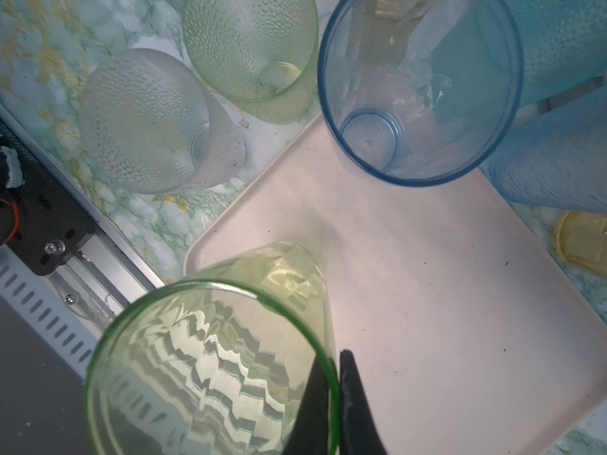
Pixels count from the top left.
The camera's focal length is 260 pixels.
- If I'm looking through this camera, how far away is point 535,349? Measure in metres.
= 0.239
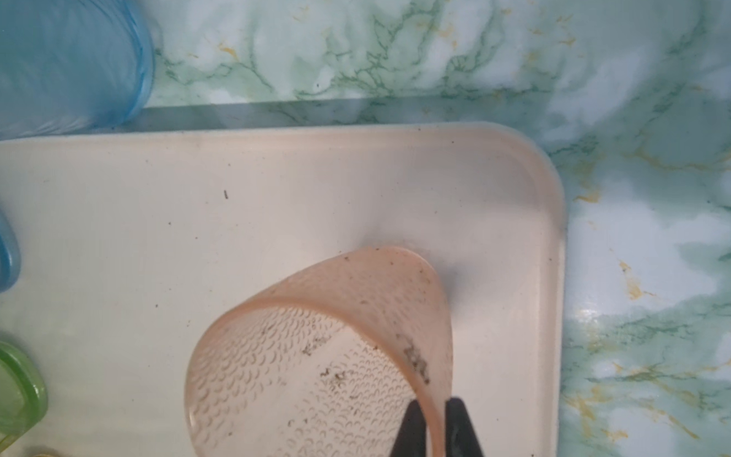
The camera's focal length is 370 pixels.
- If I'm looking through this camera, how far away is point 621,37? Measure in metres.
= 0.117
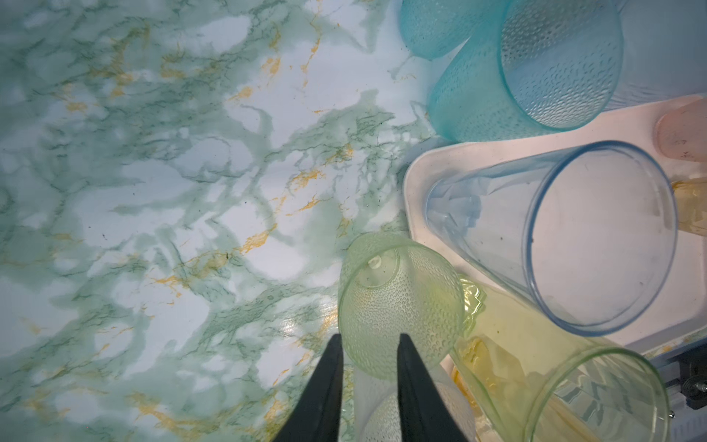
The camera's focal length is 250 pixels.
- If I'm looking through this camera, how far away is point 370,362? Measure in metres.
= 0.144
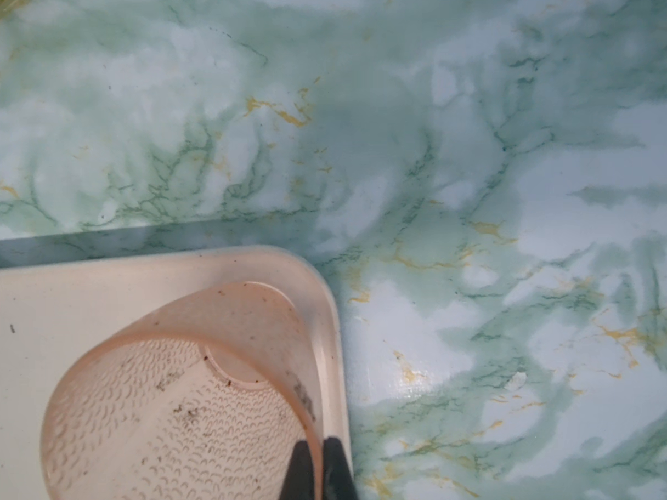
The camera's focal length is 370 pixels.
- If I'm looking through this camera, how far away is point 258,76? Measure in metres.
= 0.153
